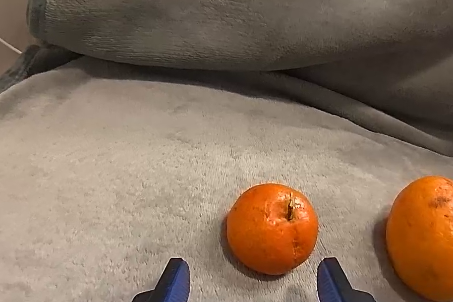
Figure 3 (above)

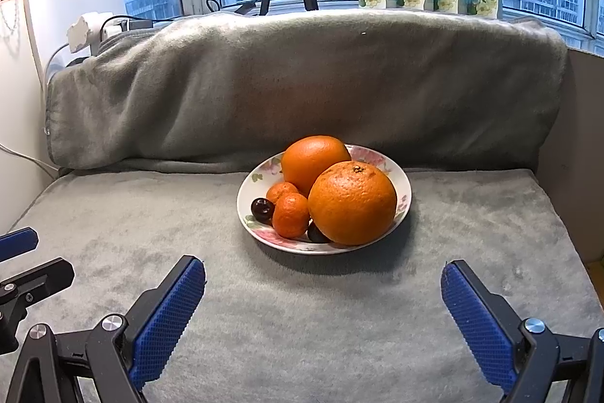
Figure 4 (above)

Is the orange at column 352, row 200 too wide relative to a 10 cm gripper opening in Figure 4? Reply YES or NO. NO.
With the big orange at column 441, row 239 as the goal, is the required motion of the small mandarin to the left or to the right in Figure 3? right
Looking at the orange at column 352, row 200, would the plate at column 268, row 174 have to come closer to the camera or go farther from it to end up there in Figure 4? closer
